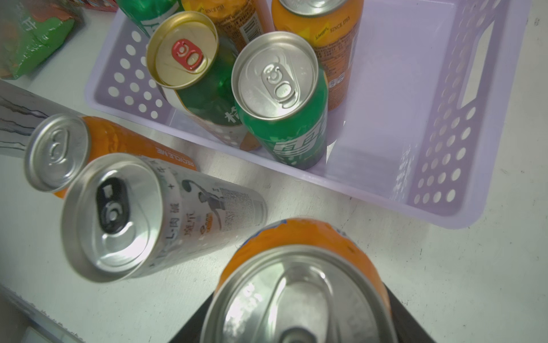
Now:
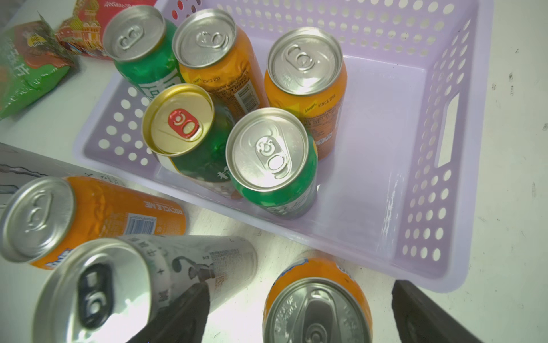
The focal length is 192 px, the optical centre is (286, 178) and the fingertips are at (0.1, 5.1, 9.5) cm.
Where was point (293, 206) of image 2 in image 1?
[302, 147]
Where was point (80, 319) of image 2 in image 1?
[101, 225]
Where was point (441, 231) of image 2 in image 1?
[458, 172]
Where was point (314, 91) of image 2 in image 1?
[326, 10]
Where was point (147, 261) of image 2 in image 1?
[158, 175]
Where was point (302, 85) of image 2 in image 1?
[313, 6]
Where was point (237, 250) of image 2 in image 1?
[247, 195]
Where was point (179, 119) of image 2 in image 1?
[182, 50]
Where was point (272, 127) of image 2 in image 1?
[280, 54]
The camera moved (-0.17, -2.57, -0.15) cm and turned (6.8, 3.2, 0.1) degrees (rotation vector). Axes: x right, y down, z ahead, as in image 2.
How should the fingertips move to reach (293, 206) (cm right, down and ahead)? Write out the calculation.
In image 1: (302, 147)
Lens distortion: small, but non-square pixels can throw off triangulation
Depth ~ 15.2 cm
Right of the camera = (x - centre x) * depth / focal length = (293 - 286) * 15.2 / 192 = 0.6 cm
Down from the camera = (y - centre y) * depth / focal length = (206 - 178) * 15.2 / 192 = 2.2 cm
Offset = (right, down, depth) - fingertips = (0.6, 2.2, 15.2) - (0.1, 5.1, 9.5) = (0.5, -2.9, 5.7) cm
Between the fingers? no
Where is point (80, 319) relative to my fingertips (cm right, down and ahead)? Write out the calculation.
In image 1: (101, 225)
Lens distortion: small, but non-square pixels can throw off triangulation
Depth ~ 8.1 cm
Right of the camera ~ -8.8 cm
Down from the camera ~ 5.5 cm
Offset = (right, down, depth) - fingertips = (-8.8, 5.5, 8.1) - (0.1, 5.1, 9.5) = (-8.9, 0.4, -1.4) cm
Between the fingers? no
